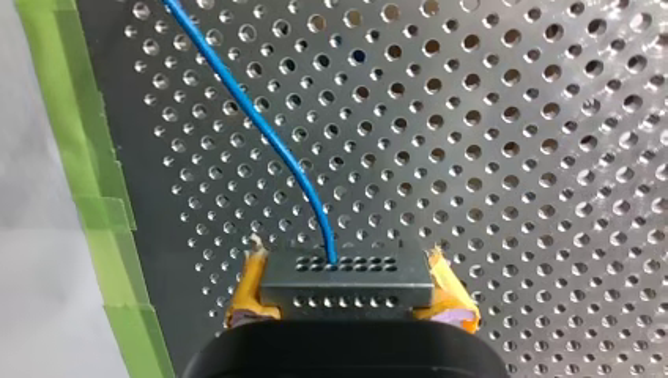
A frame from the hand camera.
Euclidean distance the surface at <413, 340> to the surface at <497, 32>:
0.21 meters
sensor-to-surface at <174, 22> distance:
0.27 meters
the surface at <402, 21> depth estimate:
0.25 meters
relative depth the surface at <367, 183> wrt the surface at <497, 32>:
0.05 meters
the surface at <188, 147> depth estimate:
0.30 meters
distance the surface at <174, 22> to the surface at <402, 21>:
0.13 meters
farther from camera (the surface at <306, 304> vs the surface at <413, 340>):
The surface at <306, 304>
point-to-point distance the surface at <306, 304>–the surface at <367, 183>:
0.18 meters
